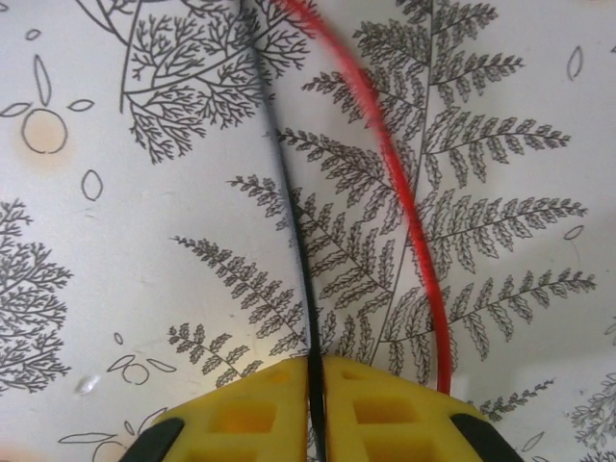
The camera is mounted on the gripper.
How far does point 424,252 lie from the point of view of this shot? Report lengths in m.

It's 0.088 meters away.

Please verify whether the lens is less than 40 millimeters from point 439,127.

no

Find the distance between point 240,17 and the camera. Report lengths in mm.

Approximately 75 millimeters.

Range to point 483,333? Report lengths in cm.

Close to 9.5 centimeters.

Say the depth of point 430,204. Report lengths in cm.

Roughly 8.7 centimeters.

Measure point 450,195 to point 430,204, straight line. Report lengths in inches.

roughly 0.2 inches

